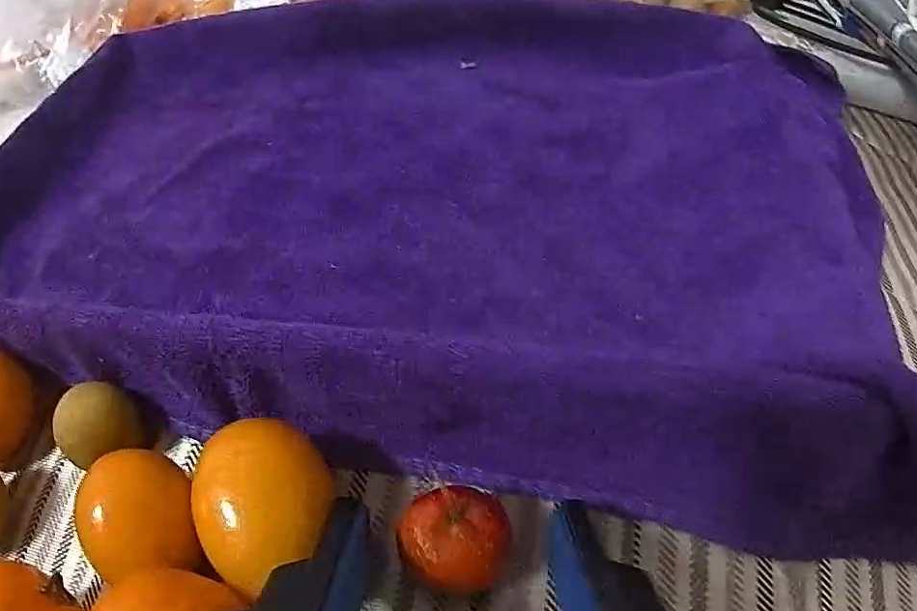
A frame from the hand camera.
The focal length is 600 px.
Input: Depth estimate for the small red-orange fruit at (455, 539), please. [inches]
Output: It's roughly 4.4 in from the lens.
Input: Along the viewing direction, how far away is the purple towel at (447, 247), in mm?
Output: Looks like 176 mm.
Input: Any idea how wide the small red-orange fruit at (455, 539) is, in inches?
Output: My estimate is 0.9 in.
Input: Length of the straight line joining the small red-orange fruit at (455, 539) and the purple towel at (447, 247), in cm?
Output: Approximately 9.5 cm.
